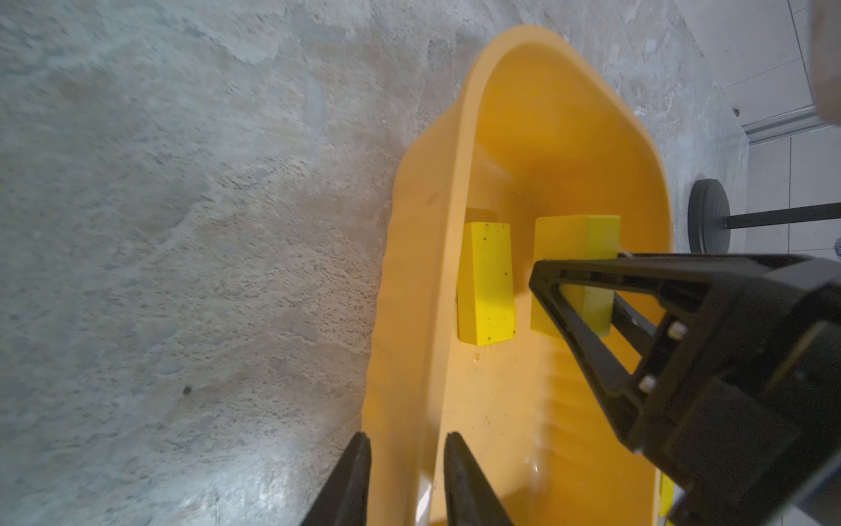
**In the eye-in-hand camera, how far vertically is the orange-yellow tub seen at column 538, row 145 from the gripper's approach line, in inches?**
That's 2.9 inches up, gripper frame.

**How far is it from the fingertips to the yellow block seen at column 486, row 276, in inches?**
I estimate 3.3 inches.

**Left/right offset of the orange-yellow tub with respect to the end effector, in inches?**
I'd say 2.9 inches right.

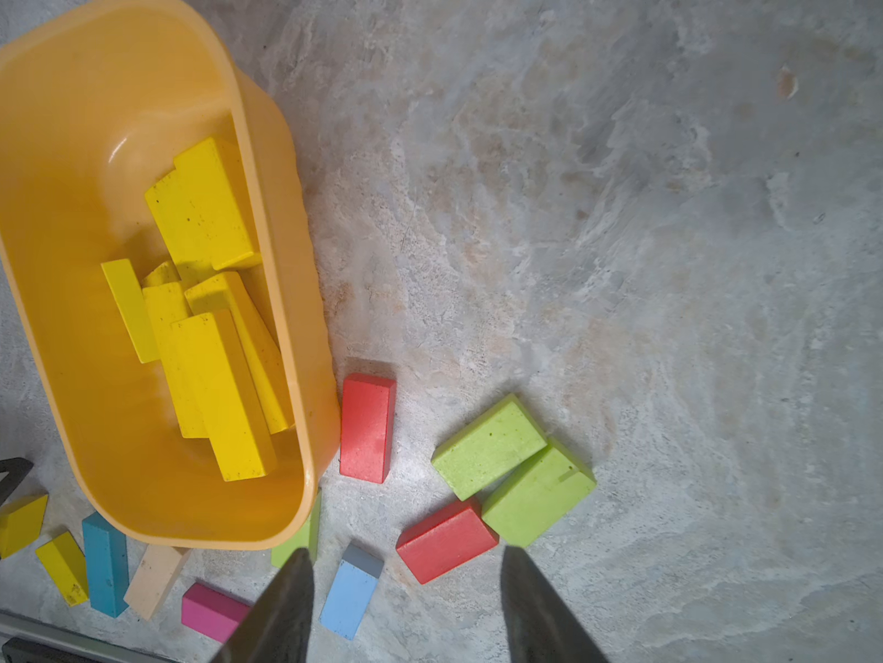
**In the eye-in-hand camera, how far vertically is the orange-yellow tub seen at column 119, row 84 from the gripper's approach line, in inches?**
That's 4.6 inches up, gripper frame.

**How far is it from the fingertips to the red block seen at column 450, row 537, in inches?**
I estimate 5.8 inches.

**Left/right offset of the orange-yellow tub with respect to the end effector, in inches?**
I'd say 6.2 inches left.

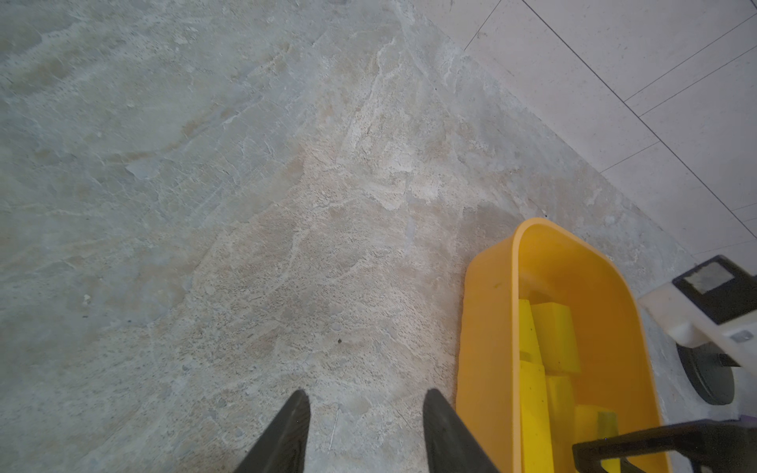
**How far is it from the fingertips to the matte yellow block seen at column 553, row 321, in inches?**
I estimate 8.8 inches.

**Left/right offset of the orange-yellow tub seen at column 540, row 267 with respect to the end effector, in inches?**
I'd say 6.9 inches right.

